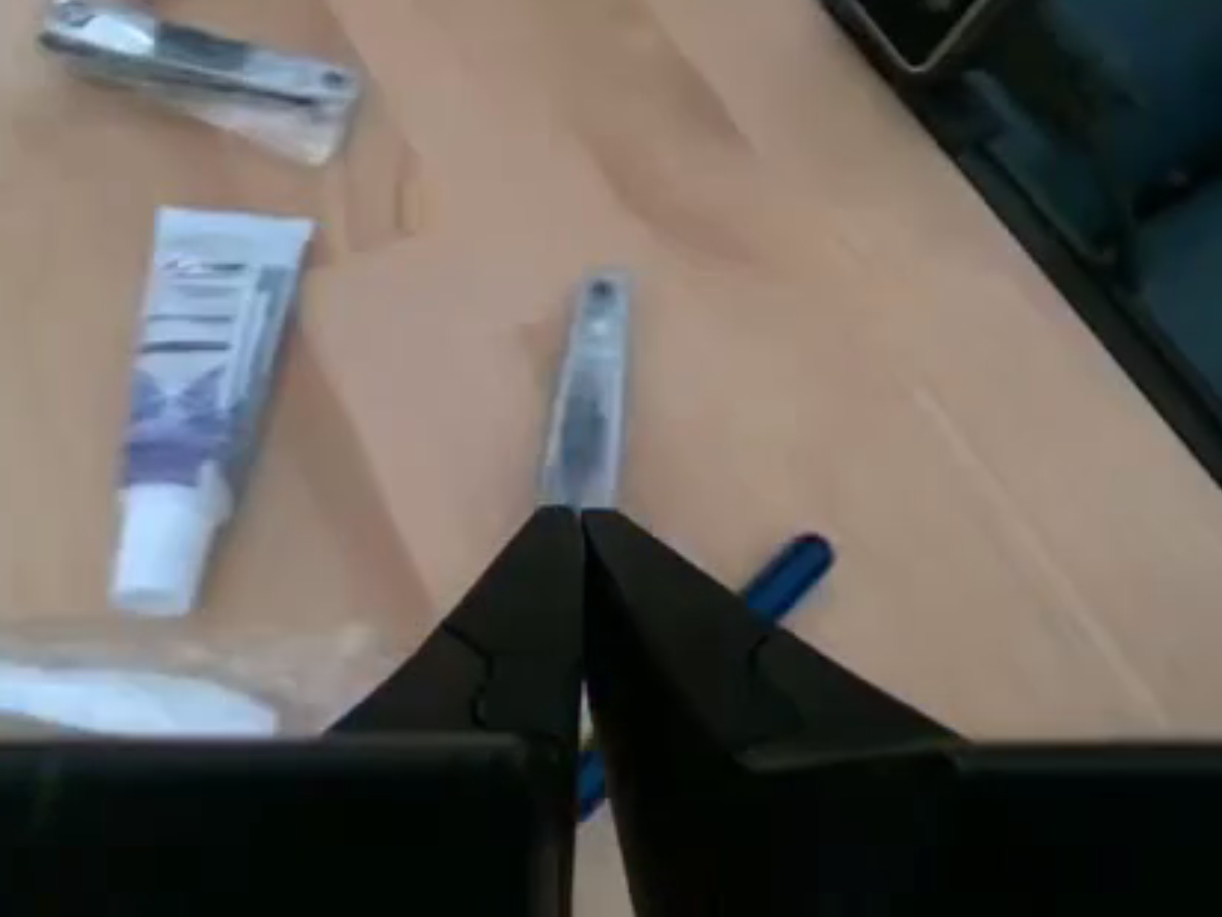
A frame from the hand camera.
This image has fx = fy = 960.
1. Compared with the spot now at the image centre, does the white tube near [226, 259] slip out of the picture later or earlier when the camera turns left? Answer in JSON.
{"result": "later"}
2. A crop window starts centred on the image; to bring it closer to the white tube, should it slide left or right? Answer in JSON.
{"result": "left"}
